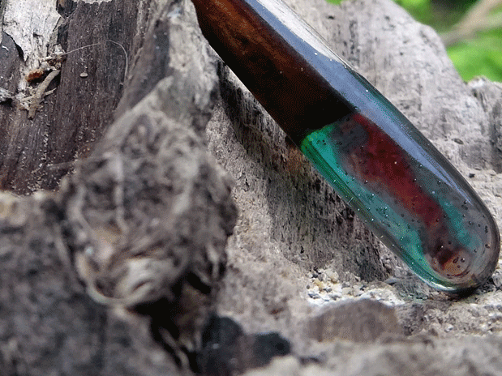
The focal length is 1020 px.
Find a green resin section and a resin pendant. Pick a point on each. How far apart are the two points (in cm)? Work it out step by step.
Green resin section: pixel (407, 198), depth ≈ 9.5 cm
Resin pendant: pixel (300, 64), depth ≈ 9.6 cm
Offset across the image ≈ 1.6 cm
Depth offset = 9.6 − 9.5 = 0.1 cm
Total distance = √(offset across the image² + depth offset²) = √(1.6² + 0.1²) = 1.6 cm
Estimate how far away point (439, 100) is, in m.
0.11
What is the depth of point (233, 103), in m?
0.10
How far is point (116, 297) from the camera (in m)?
0.08
